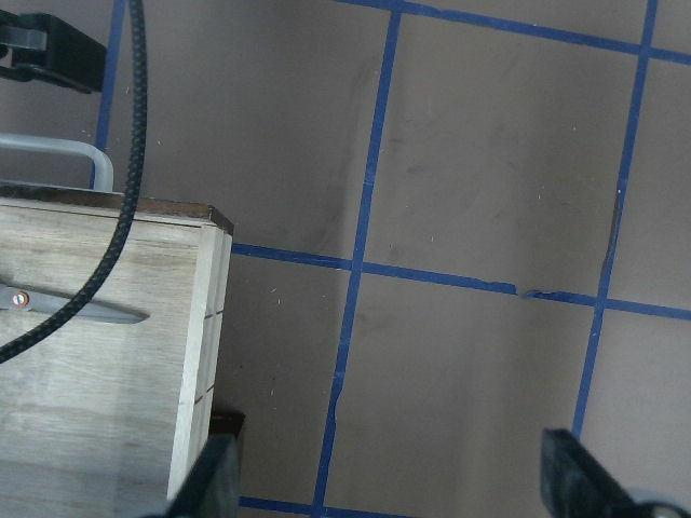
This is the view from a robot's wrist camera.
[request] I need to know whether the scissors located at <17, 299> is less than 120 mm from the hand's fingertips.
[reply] no
